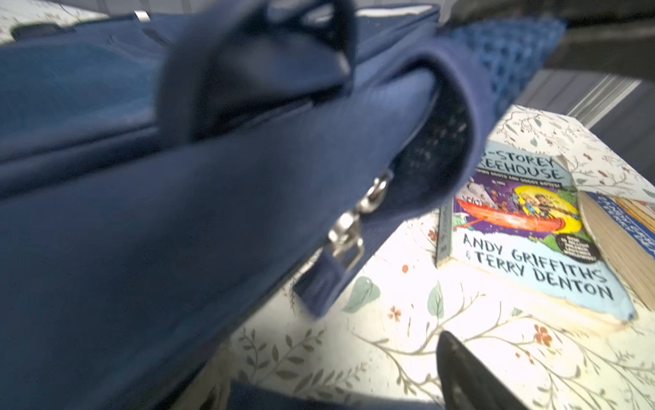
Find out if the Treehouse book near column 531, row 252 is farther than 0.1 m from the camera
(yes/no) yes
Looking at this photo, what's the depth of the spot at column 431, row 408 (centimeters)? 14.3 cm
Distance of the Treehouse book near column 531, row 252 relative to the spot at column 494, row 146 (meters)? 0.148 m
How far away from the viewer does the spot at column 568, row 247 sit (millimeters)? 209 mm
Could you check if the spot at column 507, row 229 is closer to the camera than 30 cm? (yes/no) yes
